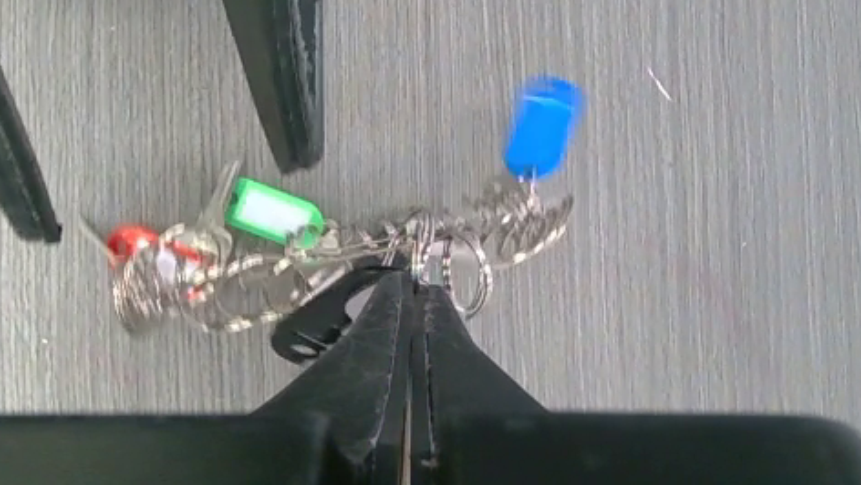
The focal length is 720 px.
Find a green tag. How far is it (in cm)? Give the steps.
Pixel: (261, 210)
Edges: (232, 199), (319, 232)
Apparent size = sqrt((319 - 232)^2 + (232 - 199)^2) = 93 px
Physical size: about 4.1 cm
Depth = focal length * physical size / apparent size = 720 * 4.1 / 93 = 31.7 cm
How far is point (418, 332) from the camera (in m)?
0.111
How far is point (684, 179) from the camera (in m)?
0.415
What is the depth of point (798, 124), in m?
0.451
